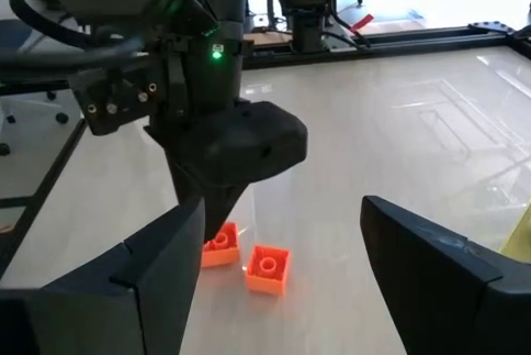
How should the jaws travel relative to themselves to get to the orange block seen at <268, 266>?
left 0.2cm, then down 13.6cm, then forward 15.0cm
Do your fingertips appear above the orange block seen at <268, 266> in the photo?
yes
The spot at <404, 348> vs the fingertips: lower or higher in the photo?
lower
